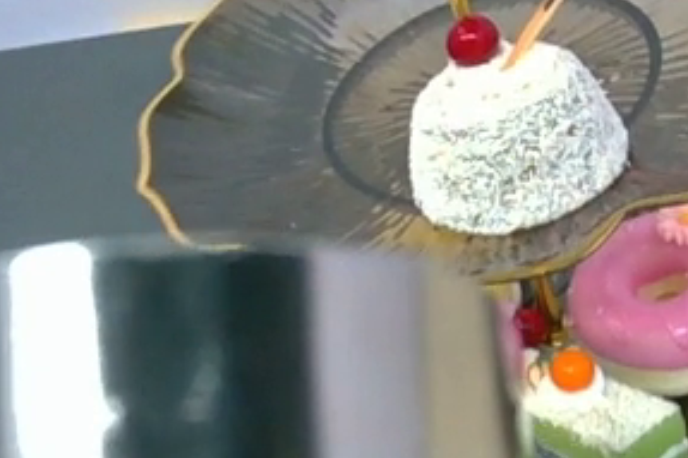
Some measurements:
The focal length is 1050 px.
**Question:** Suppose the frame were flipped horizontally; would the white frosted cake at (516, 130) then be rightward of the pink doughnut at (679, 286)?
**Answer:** Yes.

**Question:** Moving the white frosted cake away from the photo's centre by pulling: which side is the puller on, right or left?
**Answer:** Right.

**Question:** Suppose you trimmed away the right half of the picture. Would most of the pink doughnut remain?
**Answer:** No.

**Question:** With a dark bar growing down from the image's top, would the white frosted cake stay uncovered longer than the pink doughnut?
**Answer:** No.

